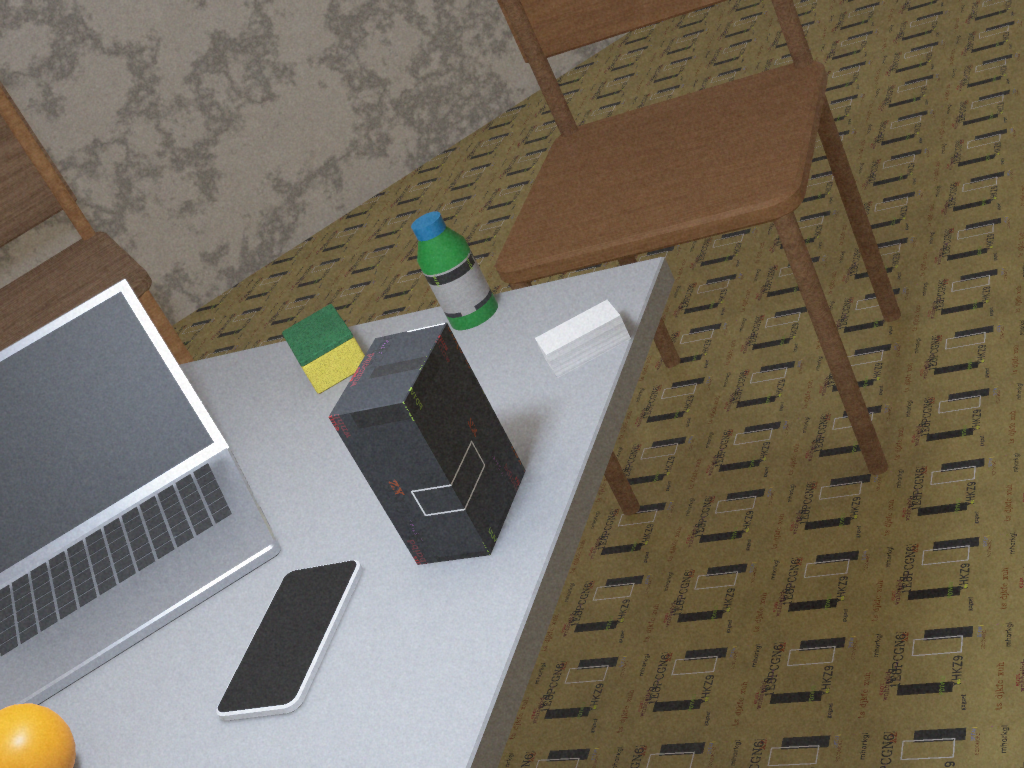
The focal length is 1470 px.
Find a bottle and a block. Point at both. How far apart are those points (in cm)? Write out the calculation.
Bottle: pixel (453, 273), depth ≈ 136.8 cm
Block: pixel (583, 338), depth ≈ 124.6 cm
Difference in the image plane ≈ 13.2 cm
Depth difference = 136.8 - 124.6 = 12.2 cm
Straight-line distance = √(difference in the image plane² + depth difference²) = √(13.2² + 12.2²) = 18.0 cm
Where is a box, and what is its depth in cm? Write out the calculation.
Position in the image: (429, 444)
Opposite edges: (373, 343), (486, 555)
Size in pixels = √((486 - 373)² + (555 - 343)²) = 240 px
Actual size ≈ 18.0 cm
Depth = focal length × actual size / size in pixels = 1470 × 18.0 / 240 = 110.2 cm
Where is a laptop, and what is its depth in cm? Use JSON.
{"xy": [108, 497], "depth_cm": 136.8}
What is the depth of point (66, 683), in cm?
118.1
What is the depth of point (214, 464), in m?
1.366
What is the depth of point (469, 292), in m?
1.381
